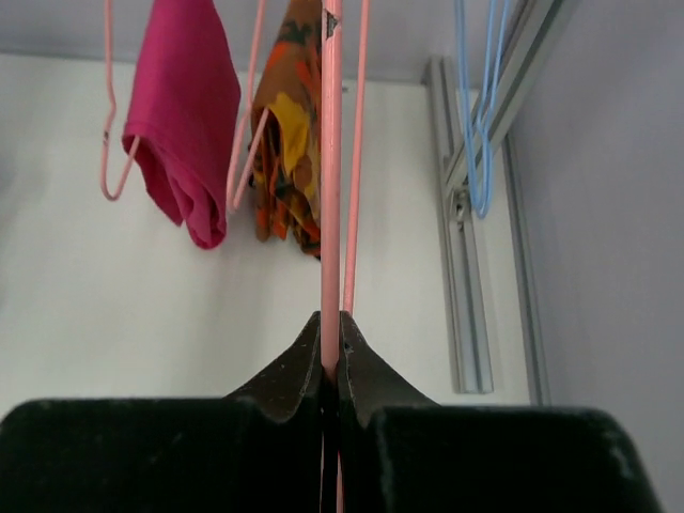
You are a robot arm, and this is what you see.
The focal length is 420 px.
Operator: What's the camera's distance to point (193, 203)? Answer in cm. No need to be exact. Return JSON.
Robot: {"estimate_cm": 47}
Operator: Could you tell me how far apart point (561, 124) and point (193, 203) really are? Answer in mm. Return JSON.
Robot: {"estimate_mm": 526}
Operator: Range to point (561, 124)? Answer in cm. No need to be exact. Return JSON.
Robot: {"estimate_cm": 61}
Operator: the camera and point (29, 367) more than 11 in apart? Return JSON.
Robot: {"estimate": true}
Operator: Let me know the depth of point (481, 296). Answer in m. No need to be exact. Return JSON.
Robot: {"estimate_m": 0.59}
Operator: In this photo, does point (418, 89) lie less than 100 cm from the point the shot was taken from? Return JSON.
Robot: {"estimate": true}
